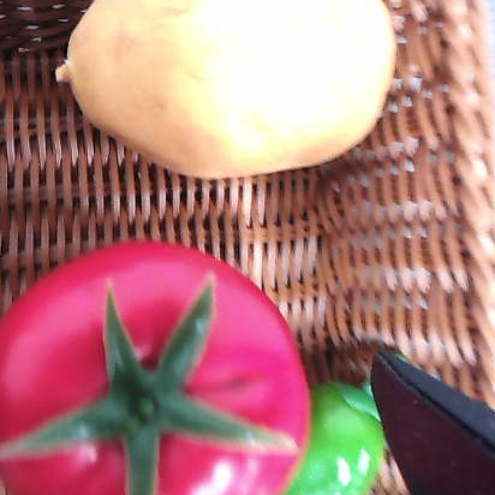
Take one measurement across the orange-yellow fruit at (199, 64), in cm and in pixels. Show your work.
True span: about 9.4 cm
Opposite edges: (63, 64), (394, 64)
Apparent span = 394 - 63 = 331 px
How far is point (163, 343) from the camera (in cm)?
11.8
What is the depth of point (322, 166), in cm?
19.8
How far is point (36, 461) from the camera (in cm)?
11.0
